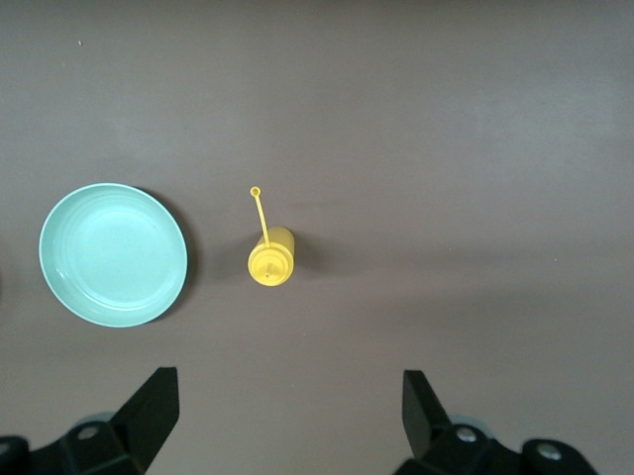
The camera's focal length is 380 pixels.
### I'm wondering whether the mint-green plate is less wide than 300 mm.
Yes

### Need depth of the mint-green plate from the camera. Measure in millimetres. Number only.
536

